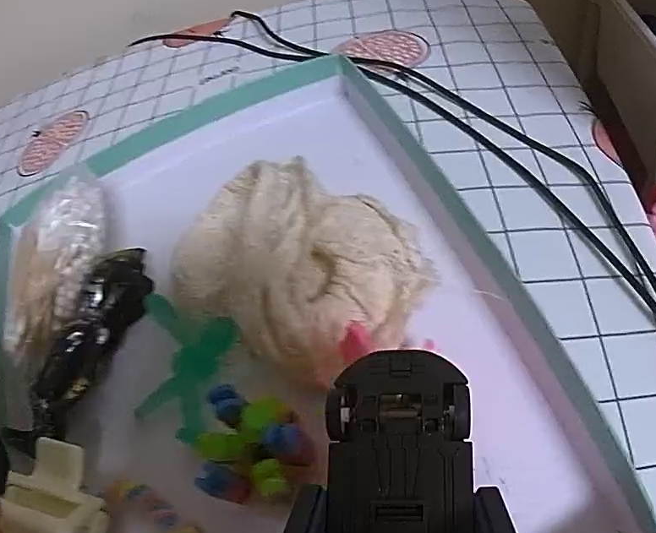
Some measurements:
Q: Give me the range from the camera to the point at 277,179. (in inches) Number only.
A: 8.0
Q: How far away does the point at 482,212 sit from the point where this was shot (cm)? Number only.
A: 24.6
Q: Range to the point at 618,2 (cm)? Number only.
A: 34.3
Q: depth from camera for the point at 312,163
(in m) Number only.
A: 0.284
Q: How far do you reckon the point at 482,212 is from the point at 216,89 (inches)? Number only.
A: 8.6
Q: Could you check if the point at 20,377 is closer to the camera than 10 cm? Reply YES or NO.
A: NO
